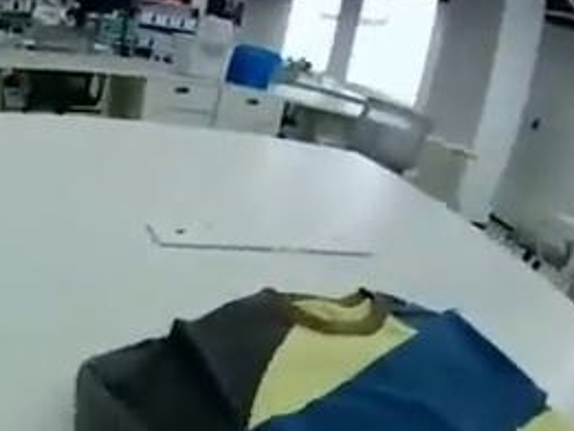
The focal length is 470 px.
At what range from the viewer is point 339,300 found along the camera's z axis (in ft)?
1.466

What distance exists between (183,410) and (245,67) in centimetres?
254.5

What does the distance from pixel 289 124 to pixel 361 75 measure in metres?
3.021

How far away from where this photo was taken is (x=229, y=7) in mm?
4949

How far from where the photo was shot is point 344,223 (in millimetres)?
692

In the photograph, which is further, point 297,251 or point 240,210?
point 240,210

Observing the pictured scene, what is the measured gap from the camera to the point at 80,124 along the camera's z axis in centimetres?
86.1

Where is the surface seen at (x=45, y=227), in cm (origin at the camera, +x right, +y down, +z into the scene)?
(-23.8, 0.7, 42.2)

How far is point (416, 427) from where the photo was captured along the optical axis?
305mm

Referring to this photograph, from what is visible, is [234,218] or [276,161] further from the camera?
[276,161]

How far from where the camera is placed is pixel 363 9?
6.000 m

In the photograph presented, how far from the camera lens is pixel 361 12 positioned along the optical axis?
6.020 m

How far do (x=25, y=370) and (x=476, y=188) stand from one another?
4385 mm

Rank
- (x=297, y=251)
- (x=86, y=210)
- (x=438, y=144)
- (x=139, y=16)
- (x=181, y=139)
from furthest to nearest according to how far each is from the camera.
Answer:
(x=139, y=16) → (x=438, y=144) → (x=181, y=139) → (x=297, y=251) → (x=86, y=210)

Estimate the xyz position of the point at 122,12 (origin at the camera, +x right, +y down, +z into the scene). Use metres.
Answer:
(-1.796, -2.547, 5.086)

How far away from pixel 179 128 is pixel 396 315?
2.326 feet

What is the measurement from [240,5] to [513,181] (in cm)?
354.0

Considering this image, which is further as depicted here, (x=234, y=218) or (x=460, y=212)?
(x=460, y=212)

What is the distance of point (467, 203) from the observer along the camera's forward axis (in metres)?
4.174

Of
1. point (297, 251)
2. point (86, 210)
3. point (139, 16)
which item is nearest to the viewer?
point (86, 210)

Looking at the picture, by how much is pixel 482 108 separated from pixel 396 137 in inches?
63.46

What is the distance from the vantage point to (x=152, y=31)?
530.3 cm

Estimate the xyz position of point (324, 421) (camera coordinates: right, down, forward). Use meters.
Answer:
(0.029, 0.129, 0.283)
